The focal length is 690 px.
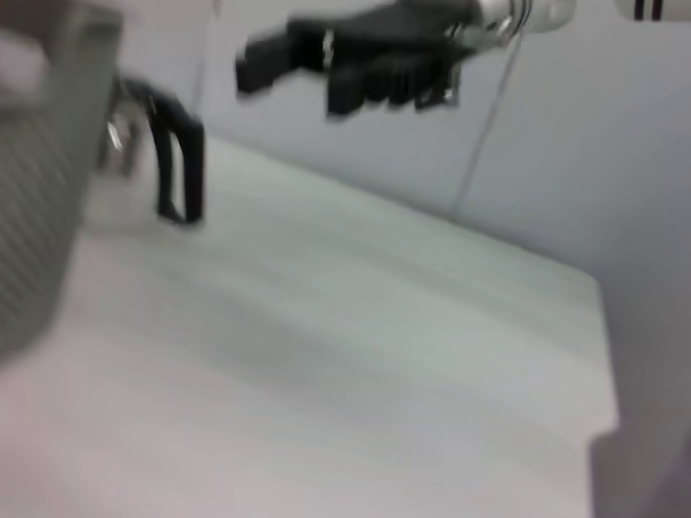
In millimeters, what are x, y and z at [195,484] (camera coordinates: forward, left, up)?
(326, 70, -106)

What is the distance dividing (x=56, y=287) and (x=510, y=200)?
65.4cm

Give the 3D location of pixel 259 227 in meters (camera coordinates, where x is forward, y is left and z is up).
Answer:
(0.682, 0.085, 0.032)

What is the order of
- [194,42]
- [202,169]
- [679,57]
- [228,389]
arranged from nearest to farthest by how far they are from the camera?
[228,389] → [202,169] → [679,57] → [194,42]

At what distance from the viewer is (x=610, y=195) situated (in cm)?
86.9

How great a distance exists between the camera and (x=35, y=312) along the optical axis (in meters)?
0.365

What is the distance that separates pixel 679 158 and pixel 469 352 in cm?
44.9

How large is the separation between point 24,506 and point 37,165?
0.487 feet

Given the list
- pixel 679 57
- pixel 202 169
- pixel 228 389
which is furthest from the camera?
pixel 679 57

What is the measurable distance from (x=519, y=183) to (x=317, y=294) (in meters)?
0.425

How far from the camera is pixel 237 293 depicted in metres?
0.529

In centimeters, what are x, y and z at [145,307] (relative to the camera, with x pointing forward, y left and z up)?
(46.6, 13.5, -3.3)

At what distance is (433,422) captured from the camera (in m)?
0.445

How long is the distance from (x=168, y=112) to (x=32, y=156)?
9.33 inches

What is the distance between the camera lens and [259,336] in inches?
18.76

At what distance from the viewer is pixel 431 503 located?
14.54 inches

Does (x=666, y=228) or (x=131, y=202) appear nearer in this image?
(x=131, y=202)

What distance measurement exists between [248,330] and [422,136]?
20.28 inches

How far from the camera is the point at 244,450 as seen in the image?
36.0 cm

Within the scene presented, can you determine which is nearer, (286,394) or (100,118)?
(100,118)

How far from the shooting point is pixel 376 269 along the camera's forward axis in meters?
0.672

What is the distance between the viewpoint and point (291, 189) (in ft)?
2.749

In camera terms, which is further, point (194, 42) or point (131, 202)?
point (194, 42)
